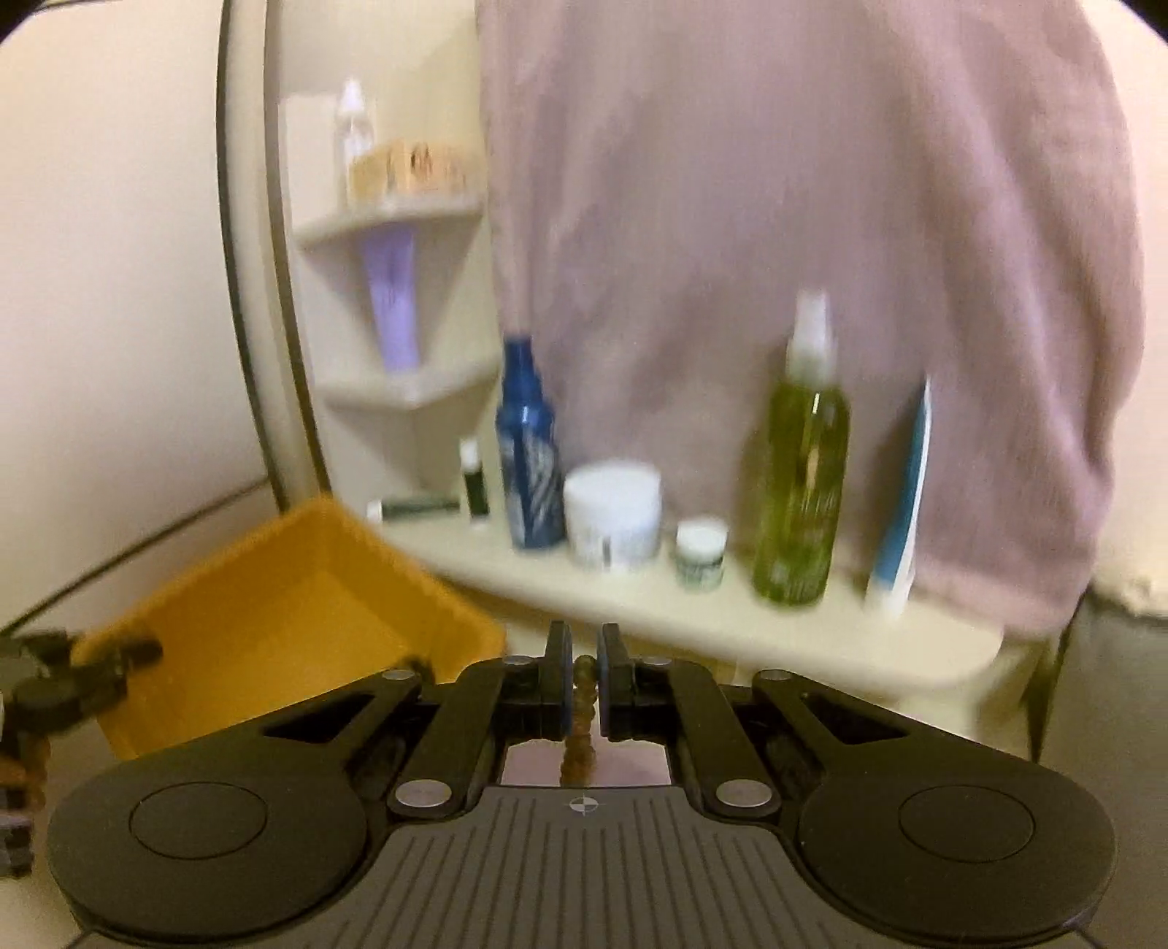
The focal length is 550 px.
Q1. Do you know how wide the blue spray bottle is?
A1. 3.7cm

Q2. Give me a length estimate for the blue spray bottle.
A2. 14.9cm

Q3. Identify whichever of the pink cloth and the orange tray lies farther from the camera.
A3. the orange tray

